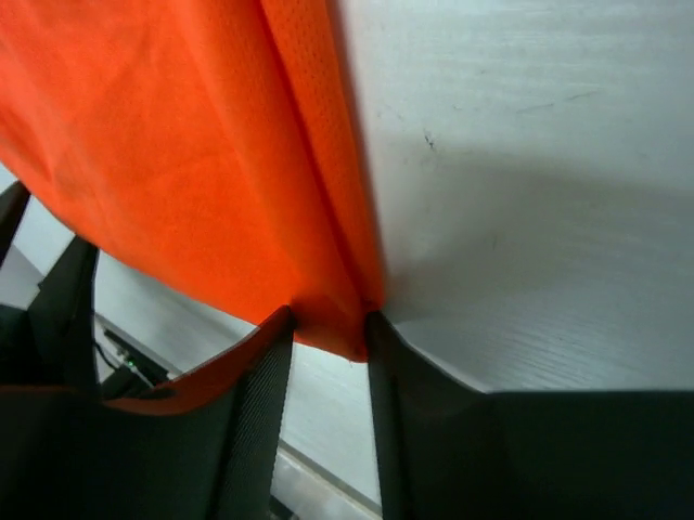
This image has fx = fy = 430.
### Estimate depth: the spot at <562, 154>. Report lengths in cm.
Estimated at 7.0 centimeters.

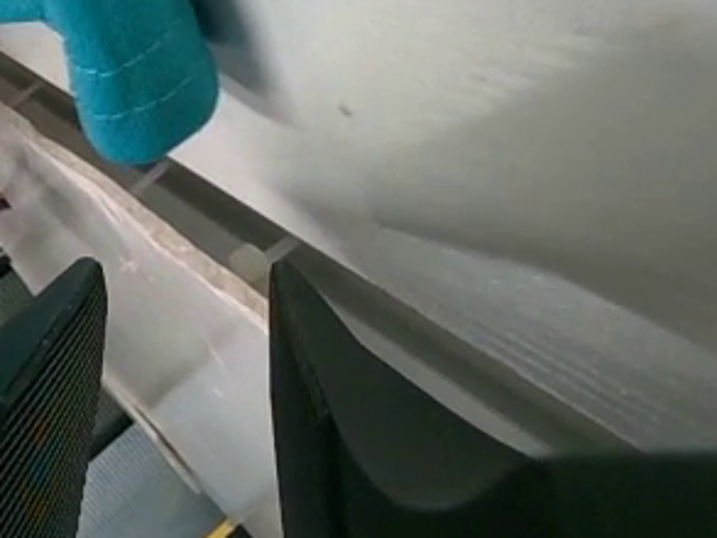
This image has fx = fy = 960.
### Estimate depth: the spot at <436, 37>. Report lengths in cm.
Estimated at 9.1 centimeters.

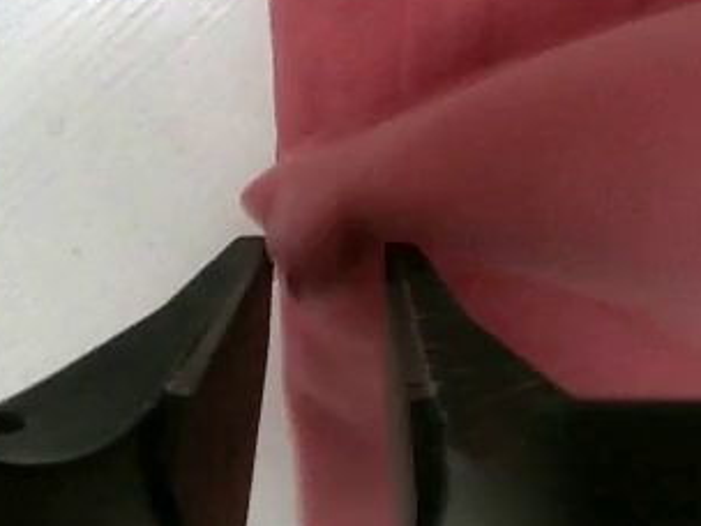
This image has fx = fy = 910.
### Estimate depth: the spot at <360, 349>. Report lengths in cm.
Estimated at 18.4 centimeters.

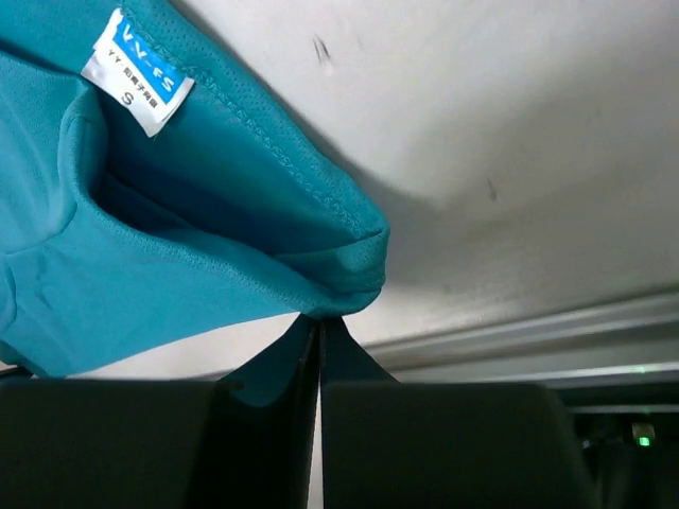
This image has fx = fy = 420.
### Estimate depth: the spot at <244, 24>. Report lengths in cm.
Estimated at 9.6 centimeters.

